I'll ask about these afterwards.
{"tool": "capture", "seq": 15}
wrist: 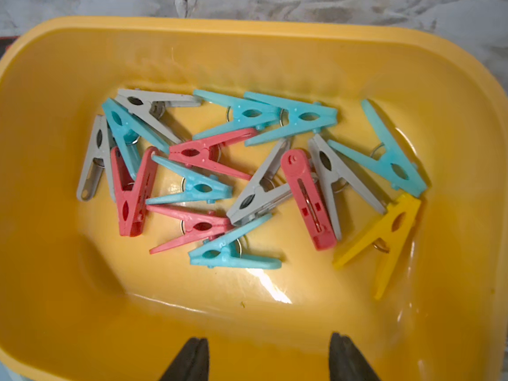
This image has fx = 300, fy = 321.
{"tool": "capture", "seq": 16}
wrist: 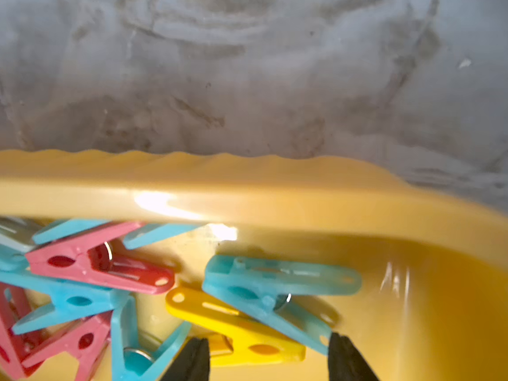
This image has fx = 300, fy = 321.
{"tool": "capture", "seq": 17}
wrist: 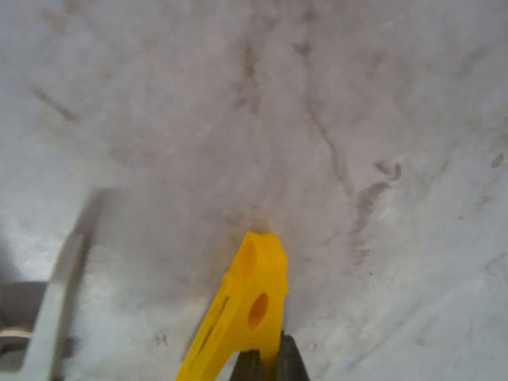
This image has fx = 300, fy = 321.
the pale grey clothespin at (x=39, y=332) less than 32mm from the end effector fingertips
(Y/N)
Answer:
N
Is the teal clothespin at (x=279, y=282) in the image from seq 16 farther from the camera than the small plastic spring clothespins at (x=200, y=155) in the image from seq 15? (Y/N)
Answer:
N
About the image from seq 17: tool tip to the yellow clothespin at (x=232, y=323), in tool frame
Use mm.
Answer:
10mm left, 24mm up, 9mm back
